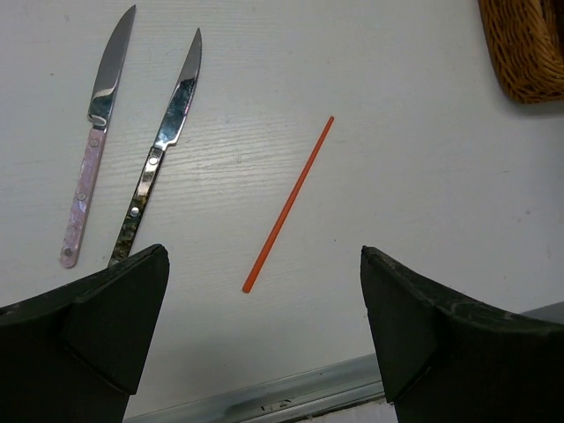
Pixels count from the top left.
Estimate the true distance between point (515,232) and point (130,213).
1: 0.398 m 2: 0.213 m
1
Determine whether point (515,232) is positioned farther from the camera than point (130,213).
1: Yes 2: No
1
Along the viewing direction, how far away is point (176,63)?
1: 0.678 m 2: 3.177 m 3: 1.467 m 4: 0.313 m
4
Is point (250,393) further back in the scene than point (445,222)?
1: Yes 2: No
2
